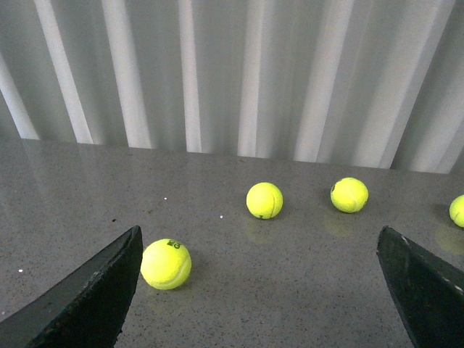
1. How far to the left or right of where the gripper is pointing is the tennis ball? Answer in a sentence.
To line the gripper up with the tennis ball, it needs to move 9.2 centimetres left.
2. How far is the tennis ball from me, looking through this camera? Answer in a sentence.
As far as I can tell, the tennis ball is 36.6 centimetres from the camera.
